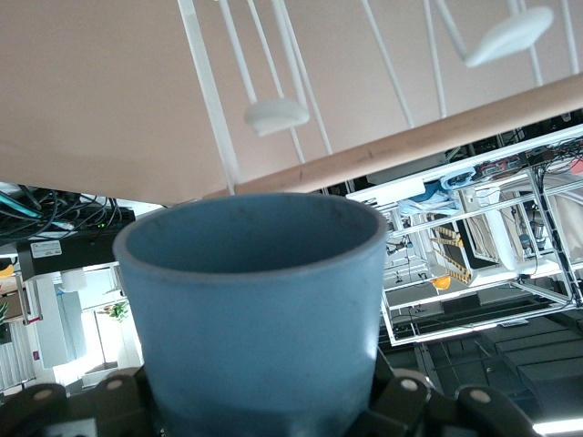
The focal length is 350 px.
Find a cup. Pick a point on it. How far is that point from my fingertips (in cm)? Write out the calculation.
Where the fingertips would meet: at (272, 355), depth ≈ 16.4 cm
Cup: at (253, 290), depth ≈ 8.1 cm
Ahead = object depth - fingertip depth = 8.1 - 16.4 = -8.3 cm
Right of the fingertips ≈ 0.1 cm
Down from the fingertips ≈ -4.6 cm
Total distance = √(ahead² + right² + down²) = √((-8.3)² + 0.1² + (-4.6)²) = 9.5 cm
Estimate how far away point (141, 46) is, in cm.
30.0
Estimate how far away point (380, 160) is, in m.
0.156
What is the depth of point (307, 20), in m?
0.325
